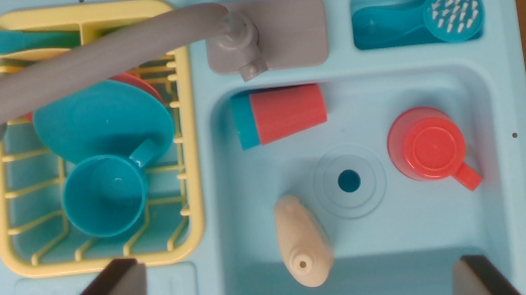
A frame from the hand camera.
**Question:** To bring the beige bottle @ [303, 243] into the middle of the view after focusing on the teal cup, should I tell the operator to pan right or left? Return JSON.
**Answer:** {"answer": "right"}

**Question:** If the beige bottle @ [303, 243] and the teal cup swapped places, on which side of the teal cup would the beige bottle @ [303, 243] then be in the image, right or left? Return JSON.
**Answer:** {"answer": "left"}

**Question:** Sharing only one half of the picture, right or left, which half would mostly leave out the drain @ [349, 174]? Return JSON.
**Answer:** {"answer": "left"}

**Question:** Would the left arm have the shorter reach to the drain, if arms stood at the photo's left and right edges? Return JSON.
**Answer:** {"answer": "no"}

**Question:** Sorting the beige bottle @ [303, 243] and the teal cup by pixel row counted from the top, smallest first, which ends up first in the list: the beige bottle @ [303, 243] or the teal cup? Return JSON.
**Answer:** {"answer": "the teal cup"}

